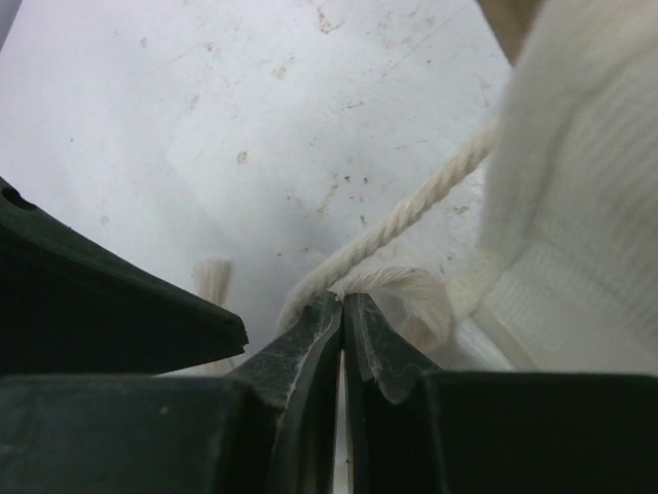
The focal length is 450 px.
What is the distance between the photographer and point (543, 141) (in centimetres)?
14.5

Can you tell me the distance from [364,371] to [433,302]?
86mm

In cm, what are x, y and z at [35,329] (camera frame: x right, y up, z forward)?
(-8.7, -2.5, 13.6)

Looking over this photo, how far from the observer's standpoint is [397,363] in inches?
3.33

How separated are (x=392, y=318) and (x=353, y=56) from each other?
11.6 centimetres

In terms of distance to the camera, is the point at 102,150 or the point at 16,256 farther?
the point at 102,150

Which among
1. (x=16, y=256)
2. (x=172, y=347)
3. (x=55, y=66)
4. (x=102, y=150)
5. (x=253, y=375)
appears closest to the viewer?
(x=253, y=375)

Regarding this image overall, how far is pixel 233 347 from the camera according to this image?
0.502 feet

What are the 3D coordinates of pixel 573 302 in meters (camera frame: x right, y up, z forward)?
(0.079, -0.018, 0.140)

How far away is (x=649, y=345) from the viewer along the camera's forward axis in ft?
0.417

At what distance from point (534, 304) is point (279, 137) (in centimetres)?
13.8

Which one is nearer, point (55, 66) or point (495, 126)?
point (495, 126)

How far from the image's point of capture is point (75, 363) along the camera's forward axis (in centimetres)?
14.5

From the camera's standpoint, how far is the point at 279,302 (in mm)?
205

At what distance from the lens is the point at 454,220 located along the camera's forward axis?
0.161m

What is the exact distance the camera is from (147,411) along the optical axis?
33 mm

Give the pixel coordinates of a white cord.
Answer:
(402, 221)

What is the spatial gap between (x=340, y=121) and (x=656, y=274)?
132 millimetres
